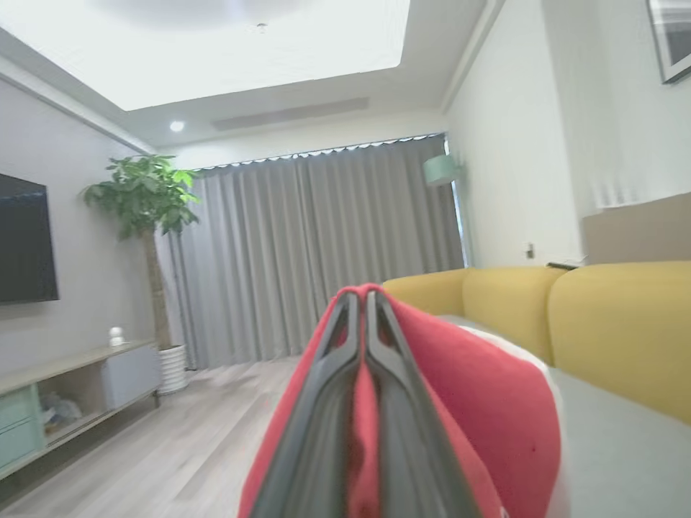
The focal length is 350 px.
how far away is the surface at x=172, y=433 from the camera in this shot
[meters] Maybe 1.996 m.
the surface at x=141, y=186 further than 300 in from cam No
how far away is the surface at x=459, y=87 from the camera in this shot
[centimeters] I'd say 306.1 cm.
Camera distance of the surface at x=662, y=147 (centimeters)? 138.0 cm, roughly.
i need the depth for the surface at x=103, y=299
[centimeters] It's 258.4 cm away.
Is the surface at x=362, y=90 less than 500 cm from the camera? Yes
